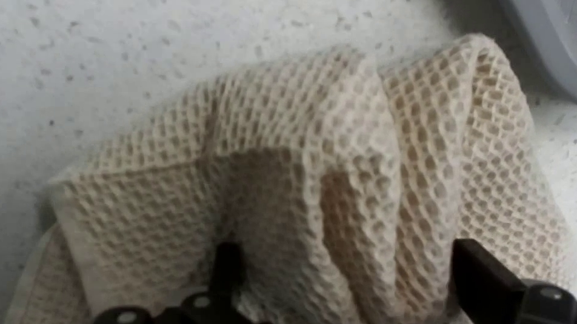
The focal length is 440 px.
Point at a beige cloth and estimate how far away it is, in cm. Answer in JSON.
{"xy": [327, 159], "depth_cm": 12.1}
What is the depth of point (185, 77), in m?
0.157
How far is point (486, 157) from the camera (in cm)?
14.8
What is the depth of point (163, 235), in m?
0.151
